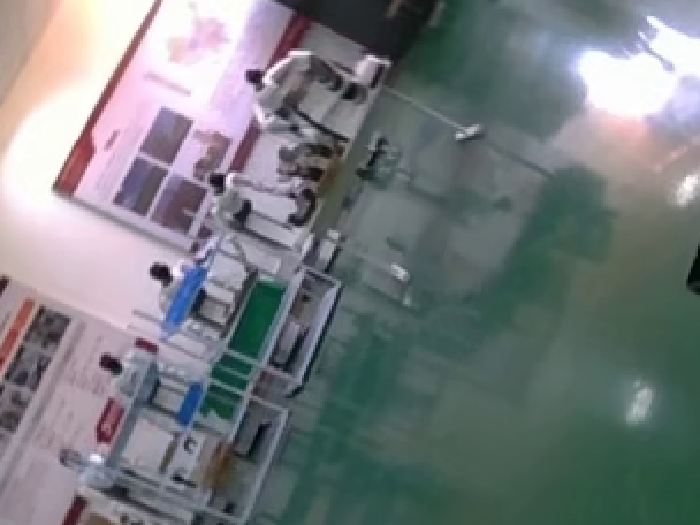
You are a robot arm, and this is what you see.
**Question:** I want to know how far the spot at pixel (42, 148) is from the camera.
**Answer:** Measured from the camera, the spot at pixel (42, 148) is 7.90 m away.

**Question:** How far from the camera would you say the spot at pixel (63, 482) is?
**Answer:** The z-distance from the camera to the spot at pixel (63, 482) is 6.98 m.

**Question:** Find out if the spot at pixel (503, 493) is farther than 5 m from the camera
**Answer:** No.

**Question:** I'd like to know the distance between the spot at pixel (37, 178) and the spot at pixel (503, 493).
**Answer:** The spot at pixel (503, 493) lies at a distance from the spot at pixel (37, 178) of about 5.97 m.

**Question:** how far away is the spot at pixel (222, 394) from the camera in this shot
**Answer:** The camera is separated from the spot at pixel (222, 394) by 6.79 m.

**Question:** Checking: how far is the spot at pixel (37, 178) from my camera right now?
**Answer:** The spot at pixel (37, 178) has a depth from the camera of 7.81 m.

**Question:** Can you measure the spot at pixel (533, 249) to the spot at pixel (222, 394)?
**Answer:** The spot at pixel (533, 249) and the spot at pixel (222, 394) are 3.64 m apart.

